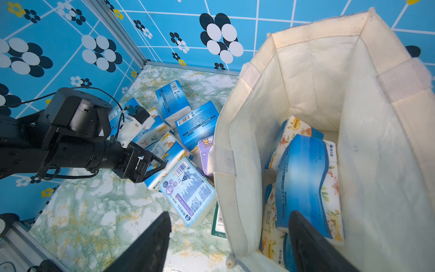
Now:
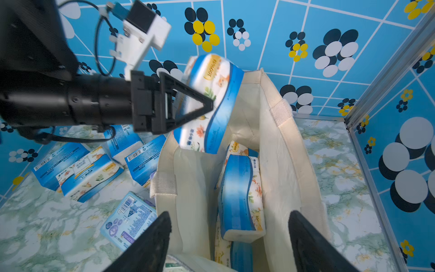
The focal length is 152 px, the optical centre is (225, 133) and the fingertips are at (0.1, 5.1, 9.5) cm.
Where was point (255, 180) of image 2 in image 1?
[332, 173]
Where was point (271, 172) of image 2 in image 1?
[363, 167]
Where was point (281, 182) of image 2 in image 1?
[382, 185]
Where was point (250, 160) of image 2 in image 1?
[326, 146]
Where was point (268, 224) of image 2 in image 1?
[348, 234]
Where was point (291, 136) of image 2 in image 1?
[420, 121]
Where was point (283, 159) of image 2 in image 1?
[394, 154]
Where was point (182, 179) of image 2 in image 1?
[239, 157]
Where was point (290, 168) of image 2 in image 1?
[410, 170]
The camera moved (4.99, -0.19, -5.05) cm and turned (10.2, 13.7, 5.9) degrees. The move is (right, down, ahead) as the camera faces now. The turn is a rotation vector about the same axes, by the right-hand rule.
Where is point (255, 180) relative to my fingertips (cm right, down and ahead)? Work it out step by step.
Match in image 1: (332, 173)
Lens distortion: small
With the camera's turn undone = (332, 173) rotated by (-10.2, -13.7, -5.9) degrees = (293, 187)
Parallax in x = 293 - 255 = 38 px
Pixels from centre = 293 - 225 = 68 px
Depth = (focal length · move right - pixels from centre · move ahead) / parallax = (152 · 4.99 - 68 · (-5.05)) / 38 = (758.48 - (-343.4)) / 38 = 1101.88 / 38 = 29.0 cm
Right of the camera ≈ 5.7 cm
Down from the camera ≈ 8.4 cm
From the fingertips = (right, down, depth) - fingertips = (5.7, 8.4, 29.0) - (0.1, 5.1, 9.5) = (5.6, 3.3, 19.5) cm
Between the fingers? no
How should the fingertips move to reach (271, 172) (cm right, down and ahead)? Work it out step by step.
Match in image 1: (363, 167)
Lens distortion: small
With the camera's turn undone = (363, 167) rotated by (-10.2, -13.7, -5.9) degrees = (315, 177)
Parallax in x = 315 - 271 = 44 px
Pixels from centre = 315 - 225 = 90 px
Depth = (focal length · move right - pixels from centre · move ahead) / parallax = (152 · 4.99 - 90 · (-5.05)) / 44 = (758.48 - (-454.5)) / 44 = 1212.98 / 44 = 27.6 cm
Right of the camera ≈ 8.3 cm
Down from the camera ≈ 6.6 cm
From the fingertips = (right, down, depth) - fingertips = (8.3, 6.6, 27.6) - (0.1, 5.1, 9.5) = (8.2, 1.5, 18.1) cm
Between the fingers? no
